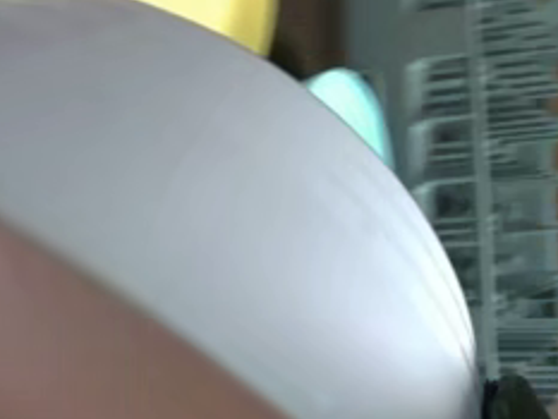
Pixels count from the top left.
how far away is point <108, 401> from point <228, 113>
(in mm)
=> ~73 millimetres
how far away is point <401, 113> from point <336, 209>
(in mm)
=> ~422 millimetres
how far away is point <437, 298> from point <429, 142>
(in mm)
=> ~407 millimetres
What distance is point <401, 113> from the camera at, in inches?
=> ~19.3 inches
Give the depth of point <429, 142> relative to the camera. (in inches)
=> ~19.0 inches
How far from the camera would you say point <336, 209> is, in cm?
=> ~8.0 centimetres
